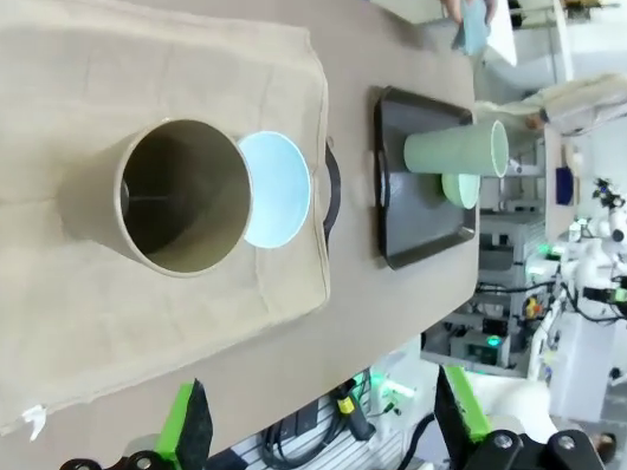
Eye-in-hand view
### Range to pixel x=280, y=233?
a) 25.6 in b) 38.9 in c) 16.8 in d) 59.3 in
c

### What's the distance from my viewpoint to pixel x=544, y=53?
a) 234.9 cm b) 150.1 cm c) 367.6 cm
c

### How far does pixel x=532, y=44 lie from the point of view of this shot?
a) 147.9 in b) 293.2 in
a

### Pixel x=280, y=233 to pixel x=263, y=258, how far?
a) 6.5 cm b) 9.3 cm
a

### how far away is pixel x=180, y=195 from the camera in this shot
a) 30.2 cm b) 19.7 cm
a

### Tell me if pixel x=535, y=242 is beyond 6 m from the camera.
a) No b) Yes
a

